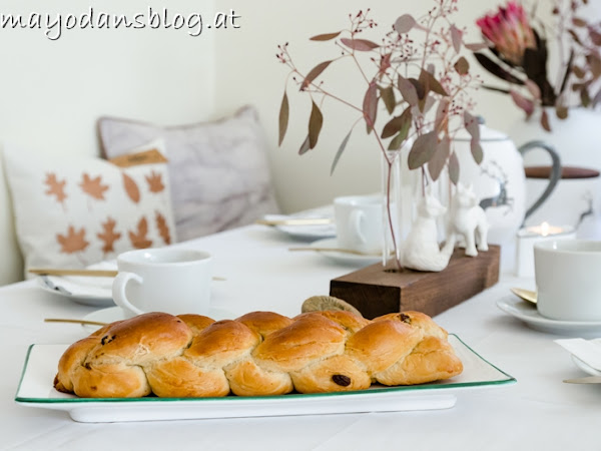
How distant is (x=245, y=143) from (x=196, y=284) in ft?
5.63

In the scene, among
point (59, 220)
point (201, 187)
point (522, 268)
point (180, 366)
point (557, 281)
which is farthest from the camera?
point (201, 187)

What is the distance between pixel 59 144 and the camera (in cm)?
225

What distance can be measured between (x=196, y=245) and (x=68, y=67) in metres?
1.04

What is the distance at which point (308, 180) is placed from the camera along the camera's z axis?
2.69 metres

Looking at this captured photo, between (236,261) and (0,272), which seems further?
(0,272)

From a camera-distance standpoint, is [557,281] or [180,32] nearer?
[557,281]

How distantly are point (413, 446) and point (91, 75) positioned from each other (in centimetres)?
194

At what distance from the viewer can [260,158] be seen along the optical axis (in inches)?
102

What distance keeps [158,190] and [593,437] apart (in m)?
1.75

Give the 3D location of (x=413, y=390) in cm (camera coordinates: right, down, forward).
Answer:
(8, 12, 62)

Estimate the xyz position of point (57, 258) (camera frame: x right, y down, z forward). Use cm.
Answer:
(-58, 8, 203)

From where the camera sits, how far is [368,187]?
8.35ft

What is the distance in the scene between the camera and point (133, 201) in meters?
2.18

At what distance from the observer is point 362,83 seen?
2.41 m

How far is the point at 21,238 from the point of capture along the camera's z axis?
2.04 metres

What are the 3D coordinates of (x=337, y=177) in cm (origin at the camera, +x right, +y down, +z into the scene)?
(11, -15, 260)

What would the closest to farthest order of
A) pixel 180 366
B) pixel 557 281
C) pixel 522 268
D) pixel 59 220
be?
1. pixel 180 366
2. pixel 557 281
3. pixel 522 268
4. pixel 59 220

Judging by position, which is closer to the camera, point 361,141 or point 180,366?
point 180,366

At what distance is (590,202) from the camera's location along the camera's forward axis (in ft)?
4.87

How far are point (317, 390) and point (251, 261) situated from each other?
0.67 meters

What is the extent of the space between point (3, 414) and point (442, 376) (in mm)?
329

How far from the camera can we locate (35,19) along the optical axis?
2.13 meters
